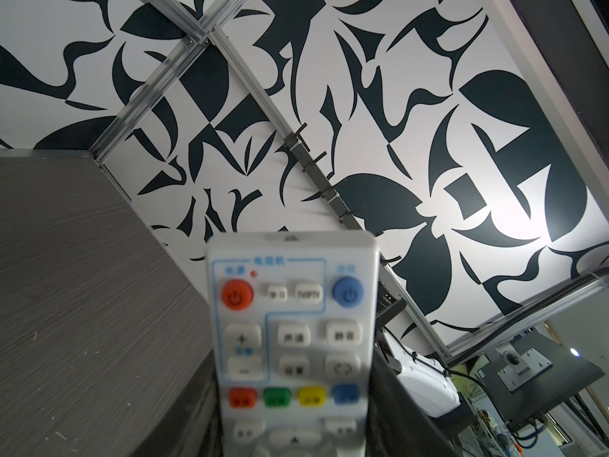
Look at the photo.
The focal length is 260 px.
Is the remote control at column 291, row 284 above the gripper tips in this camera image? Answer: Yes.
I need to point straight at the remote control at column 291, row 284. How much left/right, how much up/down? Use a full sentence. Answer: Aiming the tool tip at the remote control without moving forward requires 1 mm to the right and 40 mm up.
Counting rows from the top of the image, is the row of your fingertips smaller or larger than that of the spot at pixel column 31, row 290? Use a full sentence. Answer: The row number is larger for the fingertips.
